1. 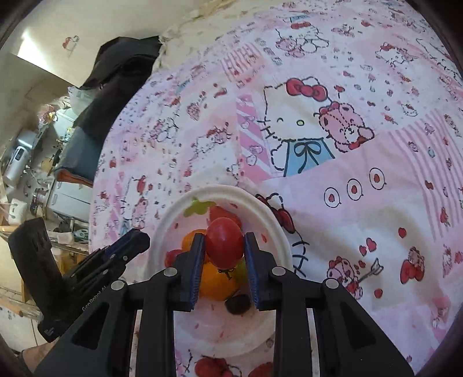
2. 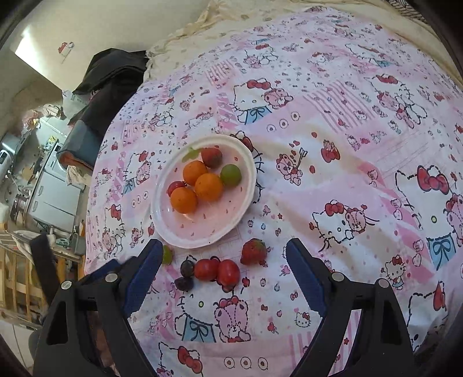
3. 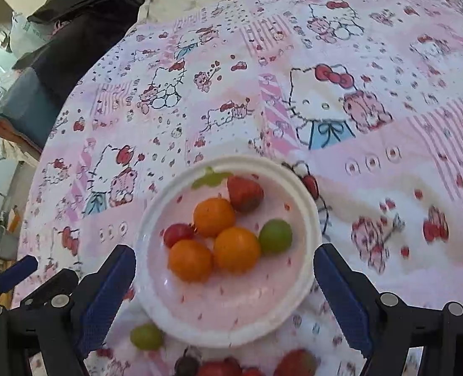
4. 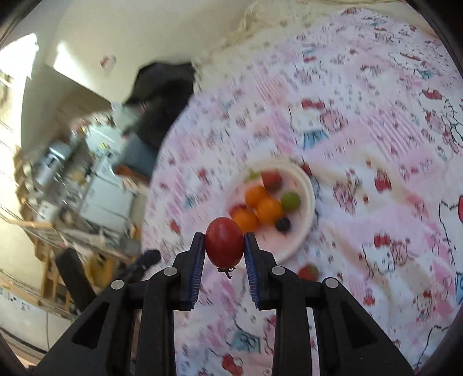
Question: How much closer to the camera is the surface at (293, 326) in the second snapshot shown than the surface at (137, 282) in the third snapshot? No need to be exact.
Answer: 4 in

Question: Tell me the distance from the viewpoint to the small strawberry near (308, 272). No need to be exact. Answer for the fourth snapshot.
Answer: 7 in

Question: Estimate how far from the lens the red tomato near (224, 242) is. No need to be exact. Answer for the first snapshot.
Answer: 4 in

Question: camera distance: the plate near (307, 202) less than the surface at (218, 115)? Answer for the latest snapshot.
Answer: yes

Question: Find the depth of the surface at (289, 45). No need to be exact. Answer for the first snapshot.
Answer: 8 in

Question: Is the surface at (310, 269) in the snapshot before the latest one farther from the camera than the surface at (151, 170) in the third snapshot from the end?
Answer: no

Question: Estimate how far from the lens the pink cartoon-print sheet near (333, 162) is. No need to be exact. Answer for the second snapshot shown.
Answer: 8 in

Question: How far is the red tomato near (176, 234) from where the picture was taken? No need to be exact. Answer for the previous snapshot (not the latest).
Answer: 10 in

